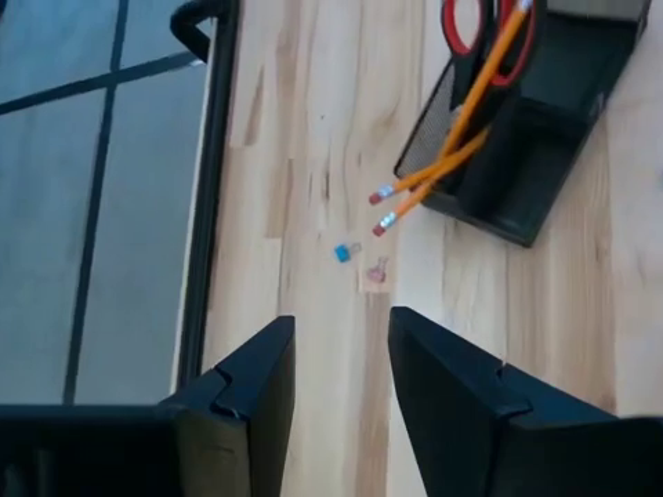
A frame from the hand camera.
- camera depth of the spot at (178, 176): 1.73 m
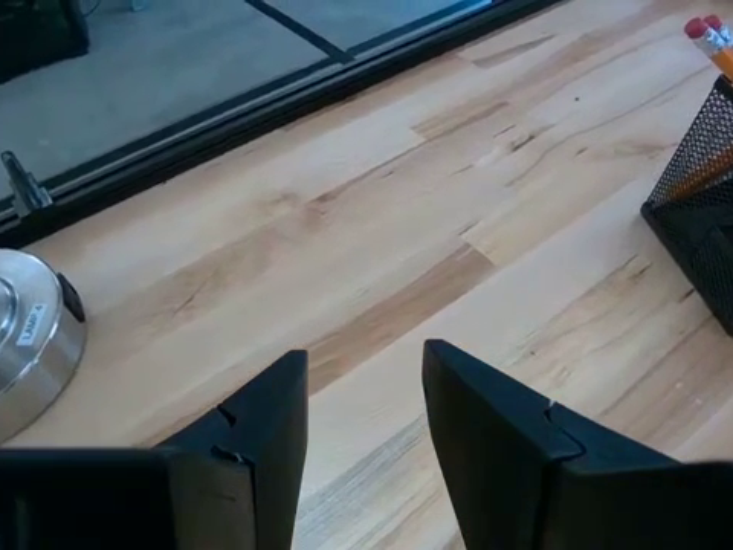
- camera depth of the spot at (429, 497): 0.24 m
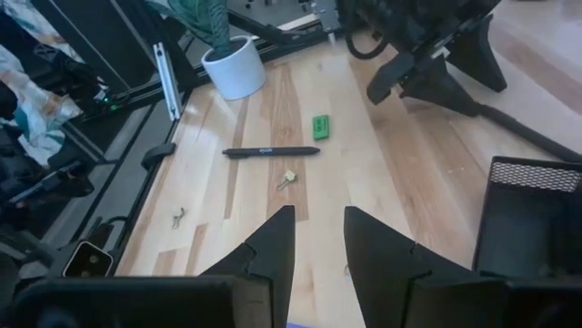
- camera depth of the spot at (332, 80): 0.46 m
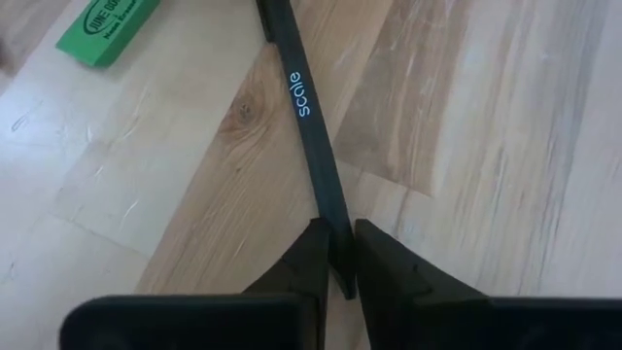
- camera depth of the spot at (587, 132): 0.12 m
